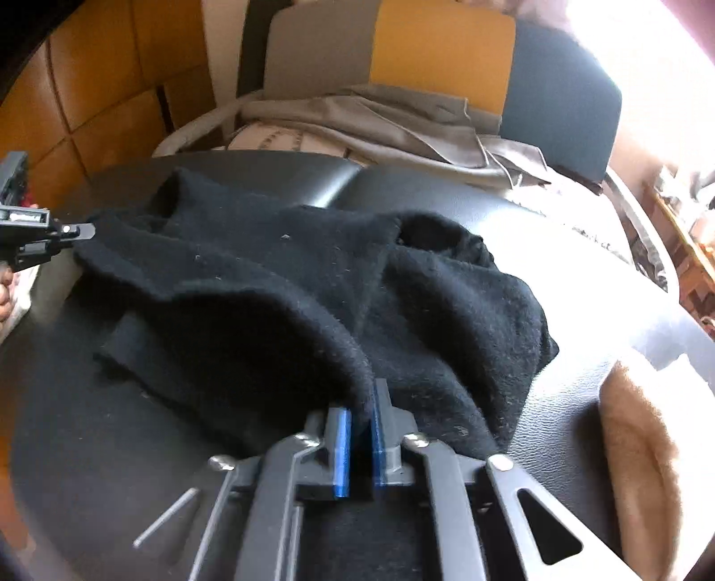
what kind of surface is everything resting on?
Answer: it's a black, leathery-looking tabletop with a bit of shine.
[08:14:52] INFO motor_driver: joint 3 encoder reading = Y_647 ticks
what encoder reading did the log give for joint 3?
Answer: Y_647 ticks
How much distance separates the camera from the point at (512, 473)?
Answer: 6.1 cm.
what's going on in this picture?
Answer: a gripper is pinching a fold of dark fleecy fabric on a round black table, with a chair draped in grey cloth behind it.
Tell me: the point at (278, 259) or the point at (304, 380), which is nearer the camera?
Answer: The point at (304, 380).
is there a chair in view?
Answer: yes, there's a chair on the far side.
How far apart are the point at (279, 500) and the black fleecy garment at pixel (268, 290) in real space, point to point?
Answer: 8.1 cm.
